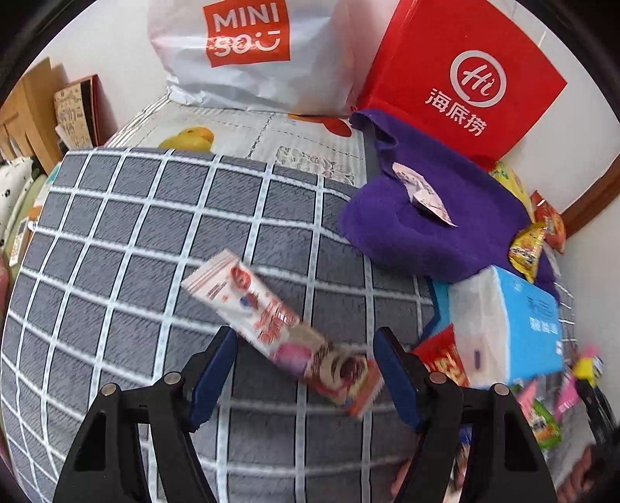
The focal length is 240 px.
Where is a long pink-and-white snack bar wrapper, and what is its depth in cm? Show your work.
Pixel: (343, 376)
Edges: (266, 356), (298, 315)
Size in pixels = √((298 − 266)² + (356 − 315)²) = 52 px
Actual size ≈ 2.6 cm
Depth = focal length × actual size ÷ size in pixels = 240 × 2.6 ÷ 52 = 12.0 cm
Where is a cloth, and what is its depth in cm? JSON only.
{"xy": [405, 240], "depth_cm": 14.3}
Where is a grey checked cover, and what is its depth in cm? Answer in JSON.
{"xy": [138, 240], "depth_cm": 13.1}
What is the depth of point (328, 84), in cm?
21.1
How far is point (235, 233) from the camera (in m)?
0.15
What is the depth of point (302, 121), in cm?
24.2
